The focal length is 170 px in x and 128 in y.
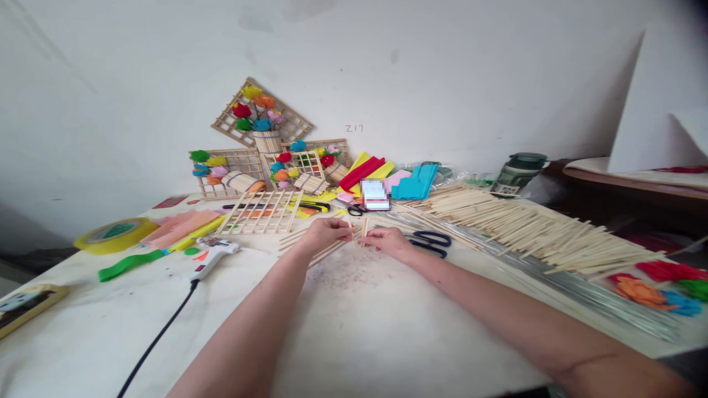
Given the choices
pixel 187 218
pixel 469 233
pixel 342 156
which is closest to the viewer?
pixel 469 233

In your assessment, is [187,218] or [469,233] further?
[187,218]

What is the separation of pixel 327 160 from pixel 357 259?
0.415 metres

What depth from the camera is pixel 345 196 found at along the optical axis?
0.554m

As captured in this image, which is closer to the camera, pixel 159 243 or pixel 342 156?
pixel 159 243

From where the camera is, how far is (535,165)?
0.467 meters

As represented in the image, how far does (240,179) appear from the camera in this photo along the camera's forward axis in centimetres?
56.8

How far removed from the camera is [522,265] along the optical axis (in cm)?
31.7

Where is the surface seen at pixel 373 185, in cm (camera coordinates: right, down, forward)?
(8.2, -5.0, 56.7)

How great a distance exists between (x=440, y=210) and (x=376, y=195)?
0.183m

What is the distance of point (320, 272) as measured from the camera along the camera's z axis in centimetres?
32.6

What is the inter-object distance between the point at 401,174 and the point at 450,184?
167 millimetres

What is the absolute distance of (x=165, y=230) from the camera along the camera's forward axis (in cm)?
44.2

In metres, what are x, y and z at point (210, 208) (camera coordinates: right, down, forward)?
(-0.432, 0.048, 0.543)

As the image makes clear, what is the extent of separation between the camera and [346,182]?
0.547 metres

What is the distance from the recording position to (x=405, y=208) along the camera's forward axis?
50.4 cm

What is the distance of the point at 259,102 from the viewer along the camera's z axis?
1.539ft

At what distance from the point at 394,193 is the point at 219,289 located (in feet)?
1.708

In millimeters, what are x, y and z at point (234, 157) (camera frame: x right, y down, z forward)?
(-399, -187, 608)

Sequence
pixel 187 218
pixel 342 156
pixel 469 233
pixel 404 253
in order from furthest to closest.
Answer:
pixel 342 156 > pixel 187 218 > pixel 469 233 > pixel 404 253

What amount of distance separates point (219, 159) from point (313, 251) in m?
0.509

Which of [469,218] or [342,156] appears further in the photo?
[342,156]

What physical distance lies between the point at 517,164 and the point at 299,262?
0.652 m
